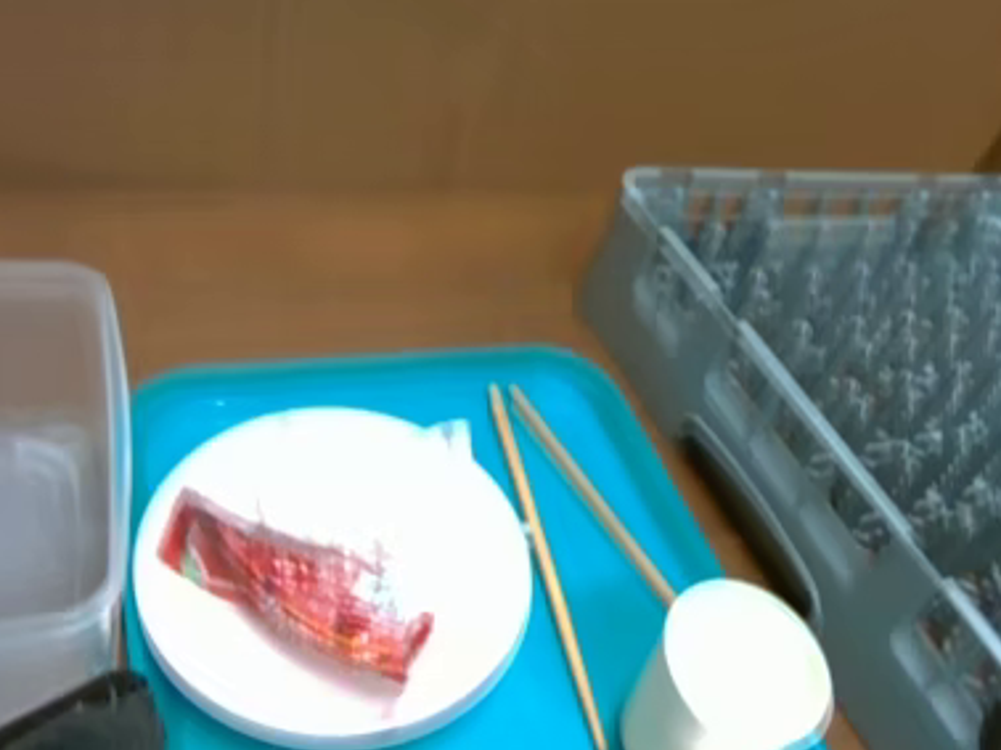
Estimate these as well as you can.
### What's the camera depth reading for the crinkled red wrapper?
40.3 centimetres

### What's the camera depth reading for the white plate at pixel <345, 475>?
46.8 centimetres

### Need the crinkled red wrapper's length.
12.9 centimetres

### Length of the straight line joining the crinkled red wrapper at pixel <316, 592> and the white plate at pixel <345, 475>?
8.2 centimetres

